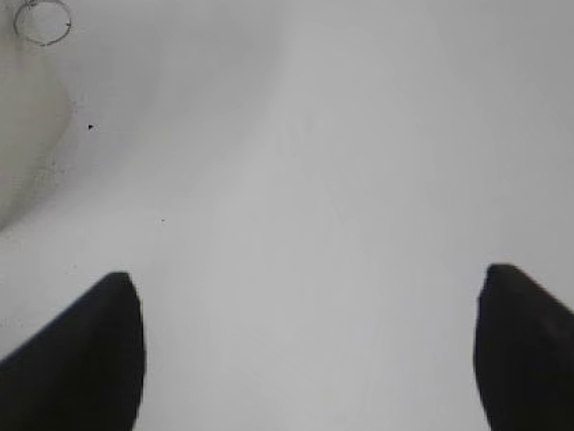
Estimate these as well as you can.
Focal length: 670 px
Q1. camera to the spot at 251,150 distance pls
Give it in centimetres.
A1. around 42.2 centimetres

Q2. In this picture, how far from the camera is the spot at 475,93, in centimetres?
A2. around 44.6 centimetres

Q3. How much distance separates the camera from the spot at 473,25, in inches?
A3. around 18.9 inches

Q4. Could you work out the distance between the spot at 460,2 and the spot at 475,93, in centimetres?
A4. around 9.3 centimetres

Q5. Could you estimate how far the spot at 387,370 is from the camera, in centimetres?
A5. around 34.5 centimetres

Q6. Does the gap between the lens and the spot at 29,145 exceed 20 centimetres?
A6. yep

